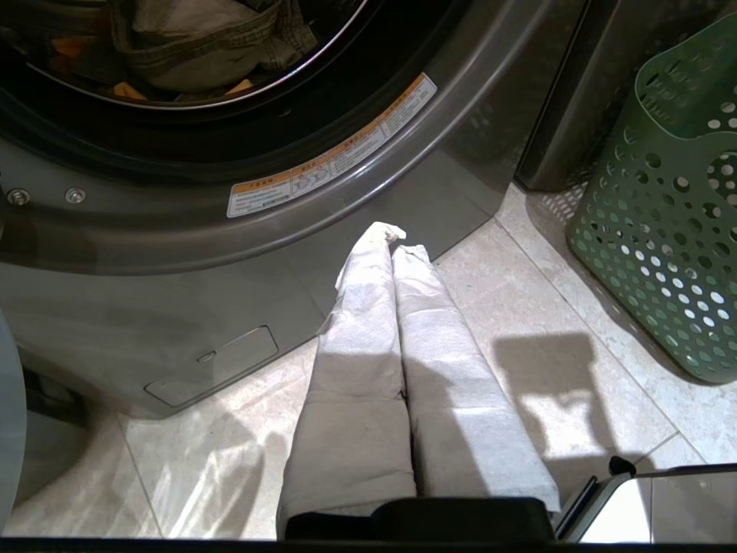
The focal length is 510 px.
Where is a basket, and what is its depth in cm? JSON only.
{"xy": [703, 231], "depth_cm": 53.1}
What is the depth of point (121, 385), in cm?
55.9
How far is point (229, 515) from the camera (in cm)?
64.4
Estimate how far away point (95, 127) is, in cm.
35.8
